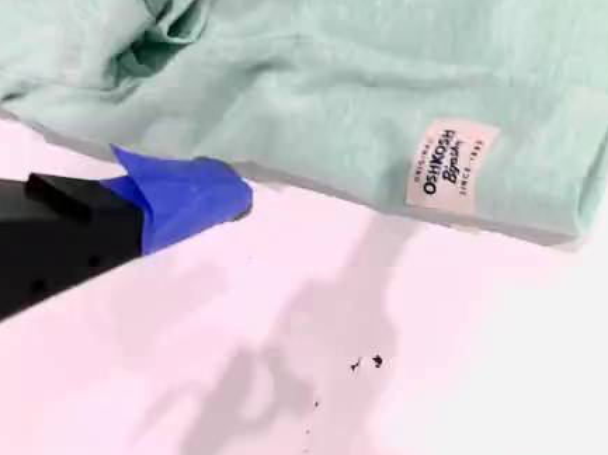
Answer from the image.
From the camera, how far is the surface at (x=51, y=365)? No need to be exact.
0.23 metres.
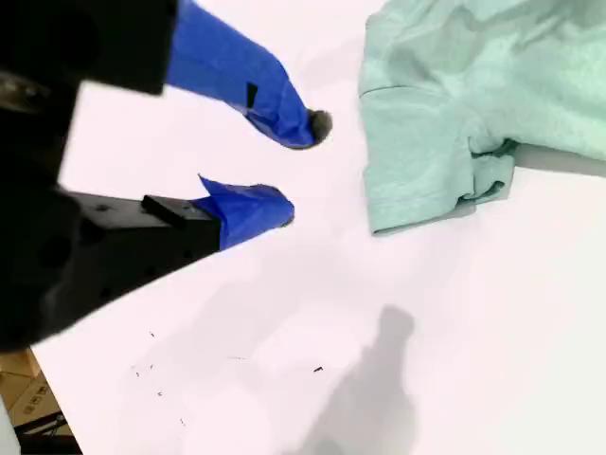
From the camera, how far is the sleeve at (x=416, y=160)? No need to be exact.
0.18 metres.
